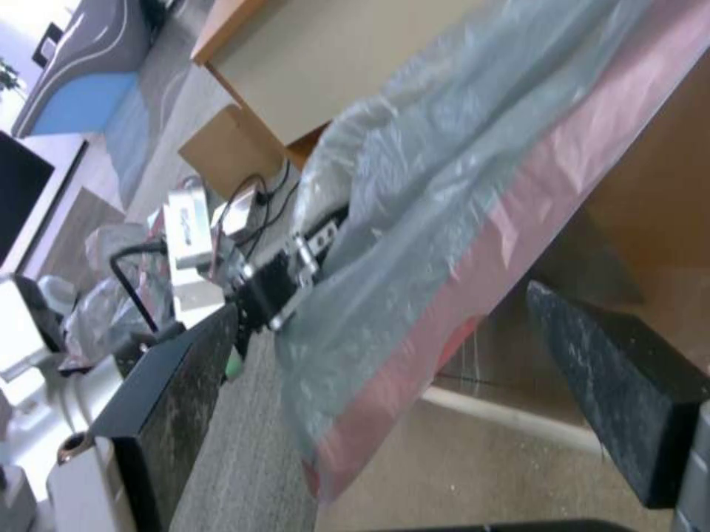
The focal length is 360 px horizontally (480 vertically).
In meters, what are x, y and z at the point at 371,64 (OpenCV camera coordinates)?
(0.019, -0.189, 0.445)

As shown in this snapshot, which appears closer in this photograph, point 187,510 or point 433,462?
point 433,462

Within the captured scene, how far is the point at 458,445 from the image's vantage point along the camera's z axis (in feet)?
1.77

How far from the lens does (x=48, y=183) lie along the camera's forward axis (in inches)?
184.88

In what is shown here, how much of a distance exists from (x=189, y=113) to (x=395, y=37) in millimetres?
2195

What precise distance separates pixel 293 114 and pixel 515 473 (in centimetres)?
48.3

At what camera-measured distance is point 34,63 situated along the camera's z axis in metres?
4.52

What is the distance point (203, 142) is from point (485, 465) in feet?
3.49

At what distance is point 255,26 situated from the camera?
43.1 centimetres

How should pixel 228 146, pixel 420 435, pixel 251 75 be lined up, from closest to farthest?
pixel 251 75
pixel 420 435
pixel 228 146

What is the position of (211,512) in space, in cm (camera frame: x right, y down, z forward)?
(-31.4, 39.8, 78.1)

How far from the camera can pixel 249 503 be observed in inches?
28.32

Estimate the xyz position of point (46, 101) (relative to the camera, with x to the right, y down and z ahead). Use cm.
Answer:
(-383.2, -154.9, 442.0)

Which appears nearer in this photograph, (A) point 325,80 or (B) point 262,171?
(A) point 325,80

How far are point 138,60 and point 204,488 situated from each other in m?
5.50

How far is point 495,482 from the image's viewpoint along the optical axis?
48.9 cm

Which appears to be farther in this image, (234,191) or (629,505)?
(234,191)

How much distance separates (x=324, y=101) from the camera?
0.50 m

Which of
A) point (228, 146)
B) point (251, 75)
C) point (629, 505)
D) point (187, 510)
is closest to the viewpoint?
point (629, 505)

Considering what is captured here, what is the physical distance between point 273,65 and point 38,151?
5884 millimetres

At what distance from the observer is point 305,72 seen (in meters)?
0.47

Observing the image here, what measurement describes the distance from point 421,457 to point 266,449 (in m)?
0.34

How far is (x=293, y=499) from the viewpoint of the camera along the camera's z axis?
65.5 cm
